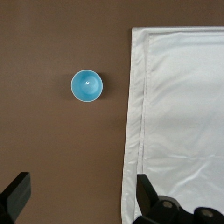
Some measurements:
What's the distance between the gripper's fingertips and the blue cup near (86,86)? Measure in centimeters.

37.8 centimeters

